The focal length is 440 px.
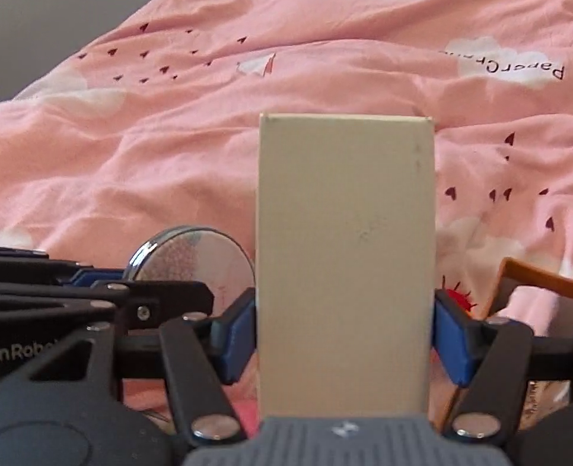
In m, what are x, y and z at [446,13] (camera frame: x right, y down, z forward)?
(0.223, -0.313, 0.551)

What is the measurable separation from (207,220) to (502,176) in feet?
0.857

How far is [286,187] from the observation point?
13.1 cm

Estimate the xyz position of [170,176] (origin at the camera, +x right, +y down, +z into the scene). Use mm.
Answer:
(-89, -41, 328)

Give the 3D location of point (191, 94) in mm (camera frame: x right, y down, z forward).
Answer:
(-102, -141, 440)

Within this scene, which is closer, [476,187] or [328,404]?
[328,404]

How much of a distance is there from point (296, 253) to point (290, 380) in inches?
1.50

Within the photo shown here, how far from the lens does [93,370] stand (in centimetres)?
7.4

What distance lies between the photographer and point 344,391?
127 millimetres

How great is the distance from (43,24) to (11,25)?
0.125 meters

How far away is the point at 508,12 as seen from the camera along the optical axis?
528 mm

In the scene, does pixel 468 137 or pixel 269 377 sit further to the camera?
pixel 468 137

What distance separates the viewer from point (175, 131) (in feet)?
1.185

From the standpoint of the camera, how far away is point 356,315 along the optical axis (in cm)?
12.7

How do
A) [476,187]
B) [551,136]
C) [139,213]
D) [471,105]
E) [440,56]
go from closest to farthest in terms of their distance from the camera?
1. [139,213]
2. [476,187]
3. [551,136]
4. [471,105]
5. [440,56]

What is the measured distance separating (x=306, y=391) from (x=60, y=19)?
61.50 inches

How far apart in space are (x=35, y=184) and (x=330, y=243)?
284 mm

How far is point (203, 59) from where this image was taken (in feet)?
1.789

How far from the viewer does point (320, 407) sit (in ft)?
0.416

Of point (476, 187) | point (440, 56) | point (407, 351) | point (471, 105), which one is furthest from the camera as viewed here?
point (440, 56)

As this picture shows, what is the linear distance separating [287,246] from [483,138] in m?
0.369

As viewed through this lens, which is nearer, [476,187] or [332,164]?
[332,164]

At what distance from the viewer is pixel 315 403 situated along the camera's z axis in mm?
127
